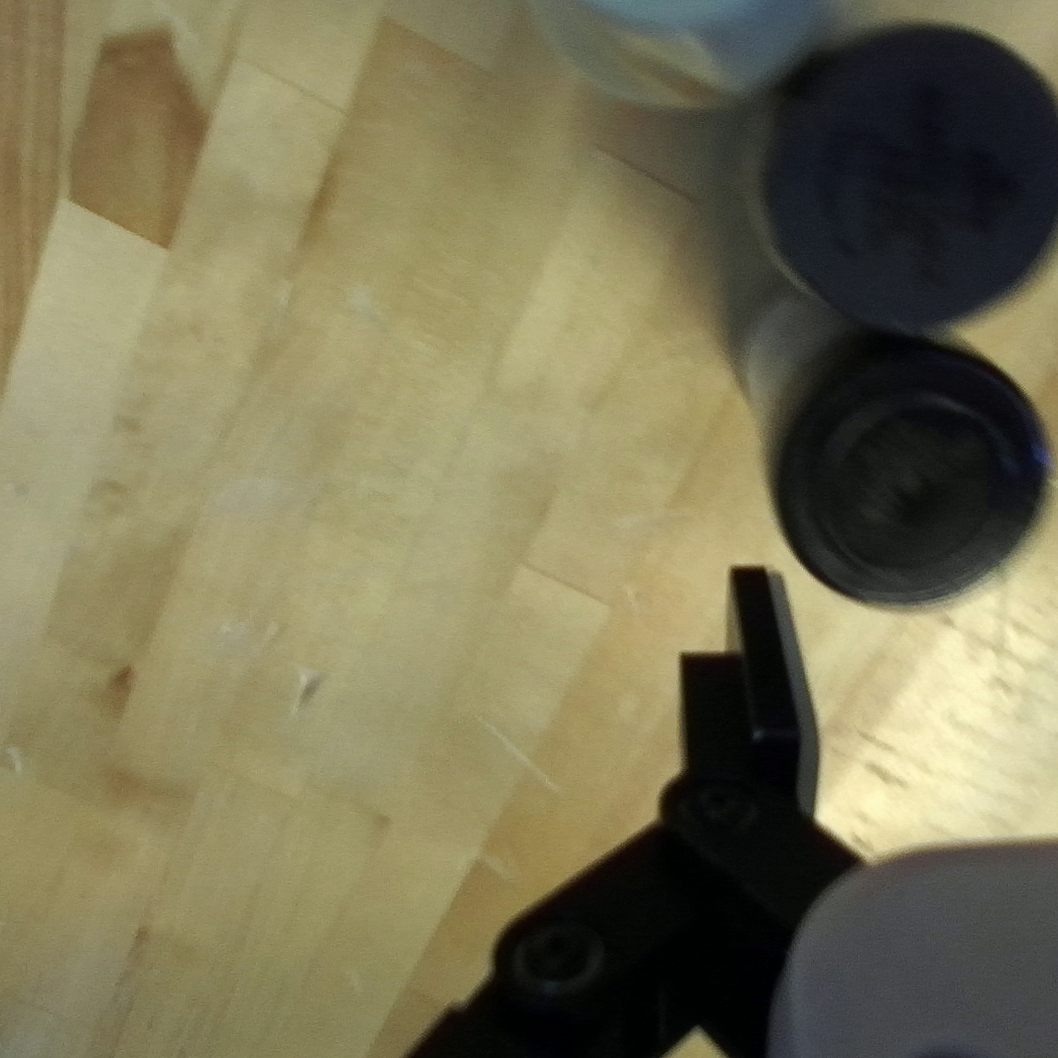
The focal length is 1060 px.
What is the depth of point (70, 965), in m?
0.347
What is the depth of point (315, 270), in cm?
26.4
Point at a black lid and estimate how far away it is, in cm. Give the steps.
Pixel: (921, 145)
Edge pixels: (861, 40), (971, 311)
Apparent size = √((971 - 861)² + (311 - 40)²) = 292 px
True size ≈ 4.0 cm
Depth = focal length × true size / apparent size = 1060 × 4.0 / 292 = 14.5 cm
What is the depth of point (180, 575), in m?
0.295
